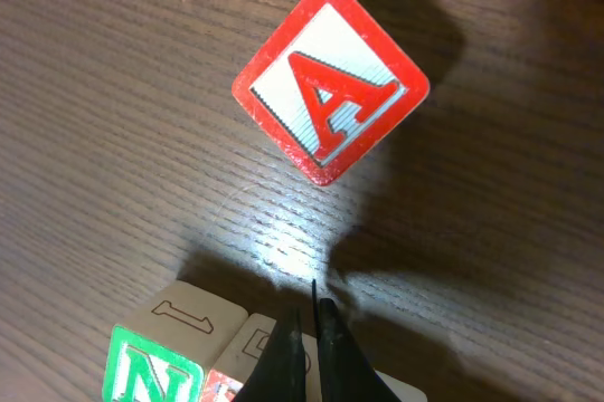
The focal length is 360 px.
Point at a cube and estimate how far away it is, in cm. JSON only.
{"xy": [172, 338], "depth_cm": 10.0}
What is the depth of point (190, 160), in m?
0.12
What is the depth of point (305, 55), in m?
0.07
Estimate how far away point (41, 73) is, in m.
0.12
